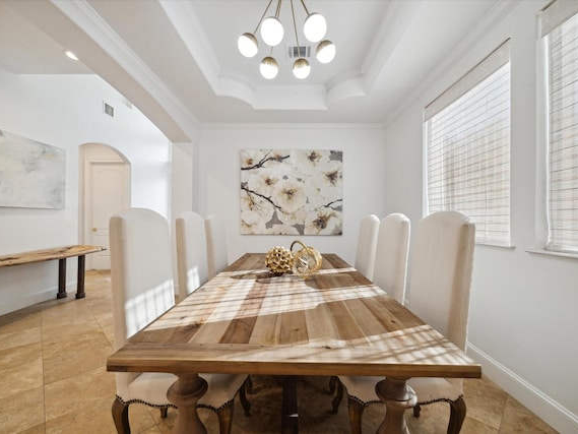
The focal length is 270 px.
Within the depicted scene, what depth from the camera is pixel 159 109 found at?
2.98 meters

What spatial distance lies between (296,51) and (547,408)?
3333 mm

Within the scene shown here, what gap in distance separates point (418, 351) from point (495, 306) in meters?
1.63

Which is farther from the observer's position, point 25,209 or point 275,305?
point 25,209

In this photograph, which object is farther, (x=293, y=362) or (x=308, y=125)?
(x=308, y=125)

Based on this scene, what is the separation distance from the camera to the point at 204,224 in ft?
7.20

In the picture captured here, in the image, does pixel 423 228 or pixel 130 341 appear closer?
pixel 130 341

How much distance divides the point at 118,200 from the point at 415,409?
614 cm

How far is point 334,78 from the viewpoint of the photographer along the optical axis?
3267 mm

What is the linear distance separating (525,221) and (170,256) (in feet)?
6.97

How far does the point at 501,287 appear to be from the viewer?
183 centimetres

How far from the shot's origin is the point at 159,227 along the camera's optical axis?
135 cm

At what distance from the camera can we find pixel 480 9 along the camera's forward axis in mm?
1870

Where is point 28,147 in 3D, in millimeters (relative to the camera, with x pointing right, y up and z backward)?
(-3202, 850, -3288)

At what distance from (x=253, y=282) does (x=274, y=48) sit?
2.41m

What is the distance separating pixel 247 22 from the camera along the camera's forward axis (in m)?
2.37

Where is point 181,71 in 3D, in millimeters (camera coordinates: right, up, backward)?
(-1071, 1444, -2653)

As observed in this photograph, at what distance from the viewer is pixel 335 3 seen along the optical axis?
216cm

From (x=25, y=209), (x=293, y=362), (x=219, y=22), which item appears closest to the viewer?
(x=293, y=362)

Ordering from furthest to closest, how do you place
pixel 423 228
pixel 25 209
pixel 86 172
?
pixel 86 172
pixel 25 209
pixel 423 228

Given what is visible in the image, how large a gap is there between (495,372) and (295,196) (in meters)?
2.89

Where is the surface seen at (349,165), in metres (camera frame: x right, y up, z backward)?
(0.93, 0.79, -4.05)

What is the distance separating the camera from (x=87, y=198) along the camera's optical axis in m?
5.55
